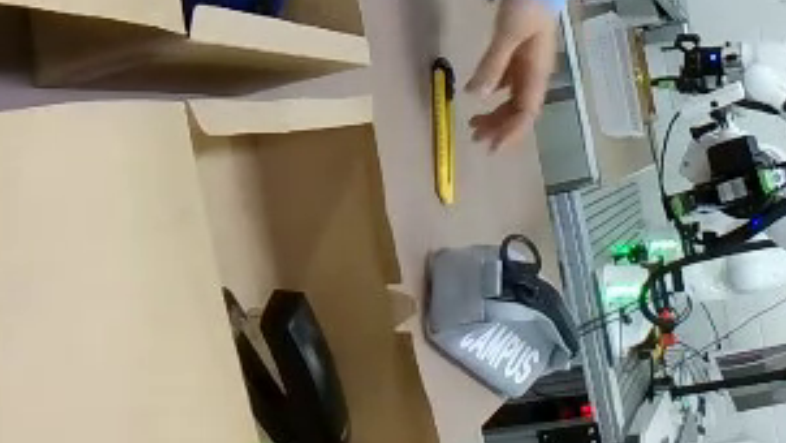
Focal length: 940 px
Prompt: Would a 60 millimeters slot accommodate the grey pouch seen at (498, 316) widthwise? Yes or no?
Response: no

